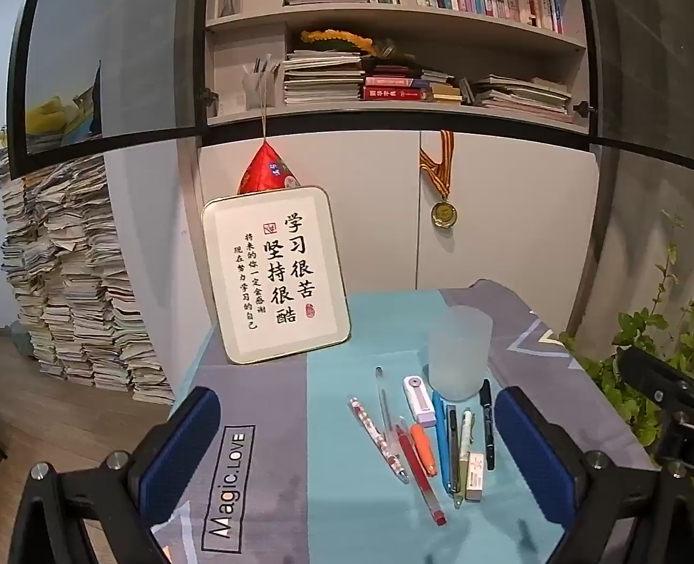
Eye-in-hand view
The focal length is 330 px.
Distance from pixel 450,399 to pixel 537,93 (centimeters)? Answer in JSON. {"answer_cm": 86.3}
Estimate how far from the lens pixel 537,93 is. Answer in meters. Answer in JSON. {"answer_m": 0.703}
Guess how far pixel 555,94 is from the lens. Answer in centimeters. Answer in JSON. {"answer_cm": 69.5}
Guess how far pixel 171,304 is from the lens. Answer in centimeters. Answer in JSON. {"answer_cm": 78.7}
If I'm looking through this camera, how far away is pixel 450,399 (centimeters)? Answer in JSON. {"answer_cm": 37.1}
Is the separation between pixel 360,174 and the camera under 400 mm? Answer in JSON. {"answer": false}
